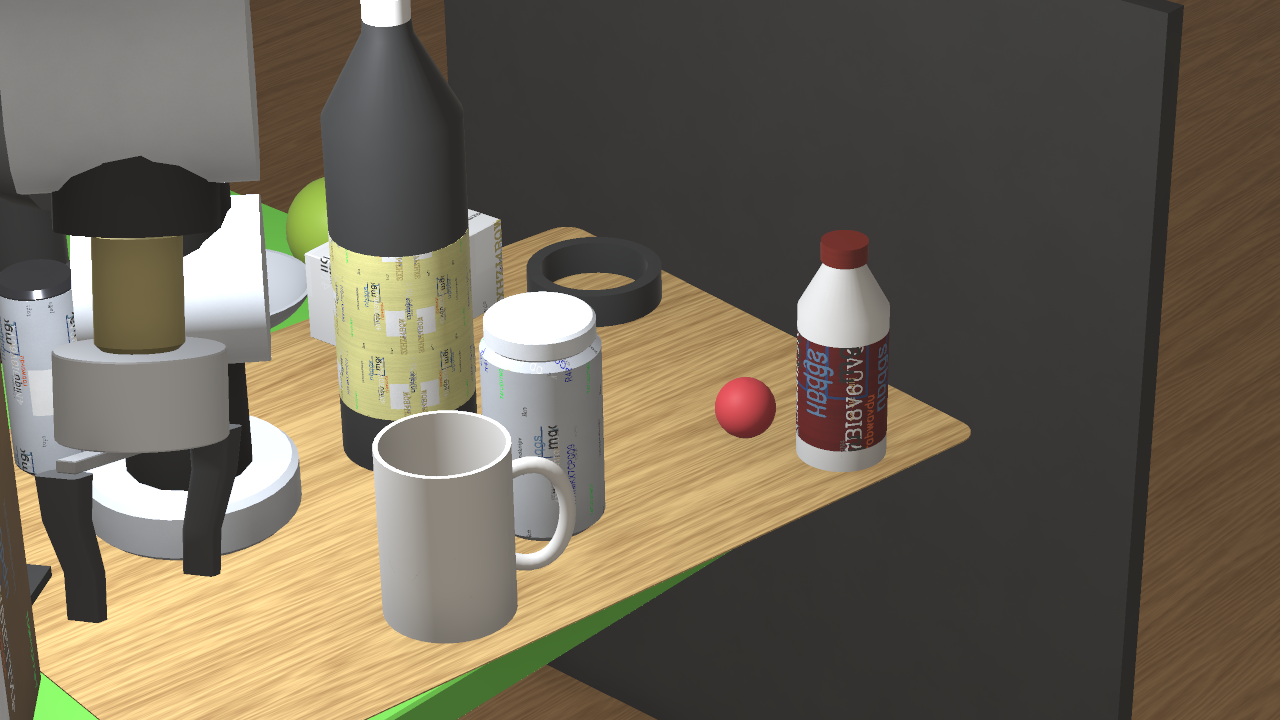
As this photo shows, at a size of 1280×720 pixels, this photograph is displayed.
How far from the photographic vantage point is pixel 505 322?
1.82 m

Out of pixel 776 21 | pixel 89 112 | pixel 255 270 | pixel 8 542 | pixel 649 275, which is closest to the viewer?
pixel 89 112

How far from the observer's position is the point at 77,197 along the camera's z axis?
1401 mm

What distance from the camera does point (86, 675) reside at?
1.75 m

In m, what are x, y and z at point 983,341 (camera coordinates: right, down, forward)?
(0.262, -0.014, 2.323)

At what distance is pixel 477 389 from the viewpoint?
2.04 meters

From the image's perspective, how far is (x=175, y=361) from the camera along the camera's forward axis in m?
1.41

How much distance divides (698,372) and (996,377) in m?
0.35

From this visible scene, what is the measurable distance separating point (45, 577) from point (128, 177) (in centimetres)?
50.4

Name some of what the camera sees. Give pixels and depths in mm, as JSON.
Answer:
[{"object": "bottle", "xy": [397, 232], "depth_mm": 1864}, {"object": "can", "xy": [28, 355], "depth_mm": 1902}]

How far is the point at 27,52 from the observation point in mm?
1371

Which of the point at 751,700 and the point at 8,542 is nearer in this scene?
the point at 8,542

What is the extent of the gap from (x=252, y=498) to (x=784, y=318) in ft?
2.33

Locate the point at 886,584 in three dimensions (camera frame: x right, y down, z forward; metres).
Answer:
(0.202, 0.184, 2.492)

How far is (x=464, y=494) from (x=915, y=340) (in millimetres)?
722

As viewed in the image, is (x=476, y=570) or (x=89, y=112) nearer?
(x=89, y=112)

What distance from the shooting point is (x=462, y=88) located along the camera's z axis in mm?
2626

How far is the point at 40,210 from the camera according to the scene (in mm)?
2063
